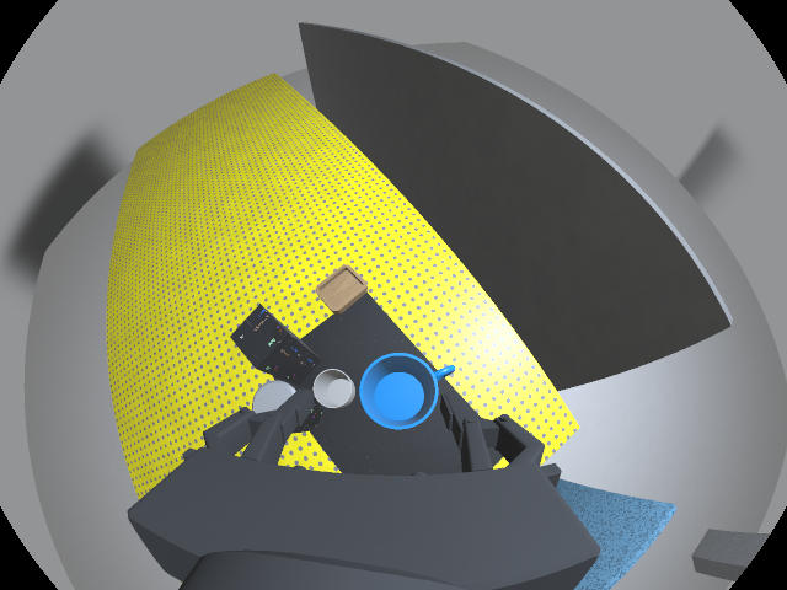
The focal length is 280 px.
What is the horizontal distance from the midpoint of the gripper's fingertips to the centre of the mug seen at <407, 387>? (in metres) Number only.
0.027
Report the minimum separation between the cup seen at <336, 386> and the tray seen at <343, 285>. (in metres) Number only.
0.111
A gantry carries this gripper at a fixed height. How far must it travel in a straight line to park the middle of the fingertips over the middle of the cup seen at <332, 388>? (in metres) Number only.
0.089
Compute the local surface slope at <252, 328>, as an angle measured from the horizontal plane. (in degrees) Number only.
0
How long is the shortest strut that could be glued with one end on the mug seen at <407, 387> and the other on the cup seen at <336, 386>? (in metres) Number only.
0.018
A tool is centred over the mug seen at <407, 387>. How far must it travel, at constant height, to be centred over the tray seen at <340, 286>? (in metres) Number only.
0.217
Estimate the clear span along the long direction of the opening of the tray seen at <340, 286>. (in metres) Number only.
0.068
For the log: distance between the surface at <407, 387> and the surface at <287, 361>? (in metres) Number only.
0.193
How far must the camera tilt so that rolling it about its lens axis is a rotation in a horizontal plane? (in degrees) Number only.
25
